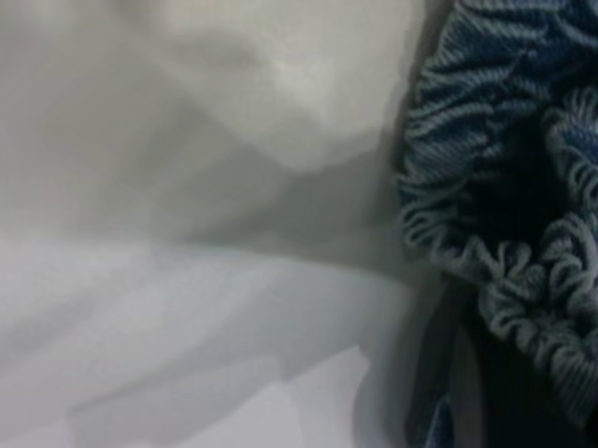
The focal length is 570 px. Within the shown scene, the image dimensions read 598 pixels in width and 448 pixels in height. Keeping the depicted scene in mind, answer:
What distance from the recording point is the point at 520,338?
11.2 centimetres

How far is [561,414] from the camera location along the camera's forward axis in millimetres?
102

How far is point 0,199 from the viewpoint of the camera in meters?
0.09

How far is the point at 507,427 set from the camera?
0.282 feet

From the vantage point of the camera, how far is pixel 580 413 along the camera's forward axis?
97mm
